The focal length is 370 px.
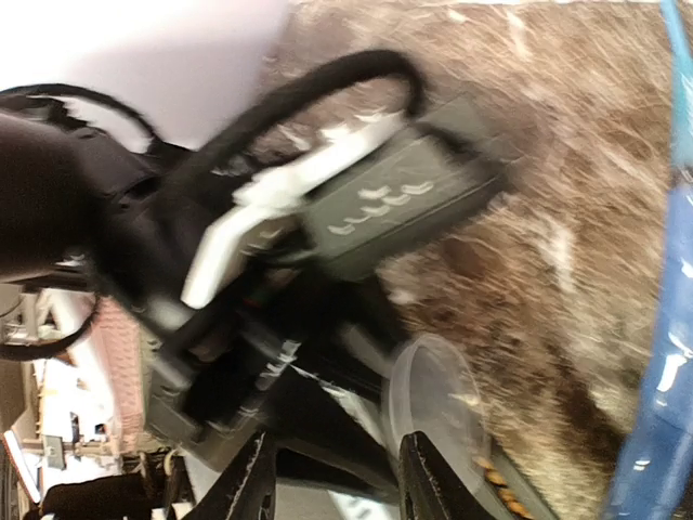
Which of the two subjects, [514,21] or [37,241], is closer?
[37,241]

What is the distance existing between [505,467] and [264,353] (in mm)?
118

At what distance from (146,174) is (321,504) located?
24.1 cm

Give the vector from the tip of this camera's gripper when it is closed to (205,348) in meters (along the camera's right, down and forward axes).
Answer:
(-0.039, -0.026, 0.009)

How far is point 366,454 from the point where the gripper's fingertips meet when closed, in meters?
0.017

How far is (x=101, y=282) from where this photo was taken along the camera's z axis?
121 millimetres

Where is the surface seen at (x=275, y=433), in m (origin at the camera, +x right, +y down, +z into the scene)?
(-0.017, 0.047, 0.092)

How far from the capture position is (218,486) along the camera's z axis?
0.213 ft

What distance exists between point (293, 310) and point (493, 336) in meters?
0.091

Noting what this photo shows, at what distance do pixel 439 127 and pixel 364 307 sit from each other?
0.093 m

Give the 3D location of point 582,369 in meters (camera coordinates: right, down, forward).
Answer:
(0.094, 0.042, 0.117)

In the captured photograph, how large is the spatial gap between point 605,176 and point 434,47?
0.134 m

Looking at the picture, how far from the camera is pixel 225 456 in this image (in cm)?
11.2

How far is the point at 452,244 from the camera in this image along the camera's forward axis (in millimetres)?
177

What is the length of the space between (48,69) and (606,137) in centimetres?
58.0

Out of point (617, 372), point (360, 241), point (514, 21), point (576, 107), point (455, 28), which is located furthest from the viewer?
point (455, 28)

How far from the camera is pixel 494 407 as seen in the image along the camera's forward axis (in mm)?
146

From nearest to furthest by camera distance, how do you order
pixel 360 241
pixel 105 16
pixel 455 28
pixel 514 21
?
pixel 360 241, pixel 514 21, pixel 455 28, pixel 105 16

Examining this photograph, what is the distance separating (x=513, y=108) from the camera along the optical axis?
0.152 m

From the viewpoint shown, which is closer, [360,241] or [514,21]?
[360,241]

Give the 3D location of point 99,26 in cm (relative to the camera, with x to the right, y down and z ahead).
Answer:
(-30.5, -30.0, 34.2)

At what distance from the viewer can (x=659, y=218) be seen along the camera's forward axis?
0.097m

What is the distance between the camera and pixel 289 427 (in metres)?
0.092

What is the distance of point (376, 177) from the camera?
2.81 inches

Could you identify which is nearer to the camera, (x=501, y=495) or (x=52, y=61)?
(x=501, y=495)

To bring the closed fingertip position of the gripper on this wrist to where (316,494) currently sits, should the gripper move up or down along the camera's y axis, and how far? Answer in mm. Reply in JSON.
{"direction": "down", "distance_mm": 119}

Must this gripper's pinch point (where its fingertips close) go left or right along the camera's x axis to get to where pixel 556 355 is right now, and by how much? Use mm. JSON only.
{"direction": "right", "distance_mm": 87}
